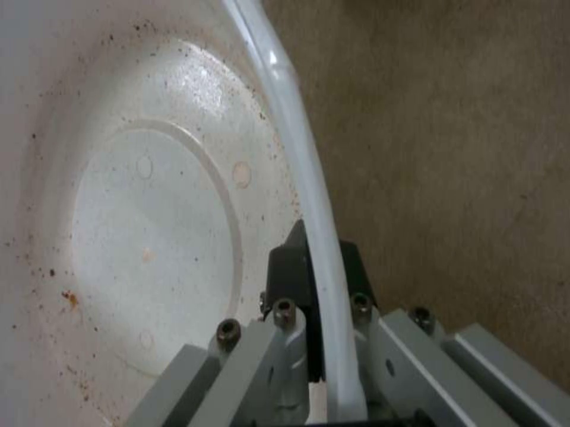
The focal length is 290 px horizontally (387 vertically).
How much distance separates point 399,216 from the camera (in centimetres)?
64.9

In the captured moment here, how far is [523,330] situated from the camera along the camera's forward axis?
58.1cm

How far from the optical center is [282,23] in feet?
2.316

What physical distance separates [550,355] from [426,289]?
9.30 inches

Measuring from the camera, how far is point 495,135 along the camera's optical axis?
0.556 meters

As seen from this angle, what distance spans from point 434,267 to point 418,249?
42mm

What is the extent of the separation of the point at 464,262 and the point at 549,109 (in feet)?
0.841

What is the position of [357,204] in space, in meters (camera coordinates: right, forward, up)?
(0.170, 0.685, 0.019)

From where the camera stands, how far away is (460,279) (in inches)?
24.24

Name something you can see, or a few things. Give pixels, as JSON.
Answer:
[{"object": "container", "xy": [149, 225]}]

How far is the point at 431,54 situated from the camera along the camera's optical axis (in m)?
0.583

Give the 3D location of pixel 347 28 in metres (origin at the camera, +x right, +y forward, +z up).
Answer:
(0.140, 0.644, 0.313)

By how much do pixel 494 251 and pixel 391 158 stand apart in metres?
0.247

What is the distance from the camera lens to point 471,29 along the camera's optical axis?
21.75 inches

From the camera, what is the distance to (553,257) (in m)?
0.548
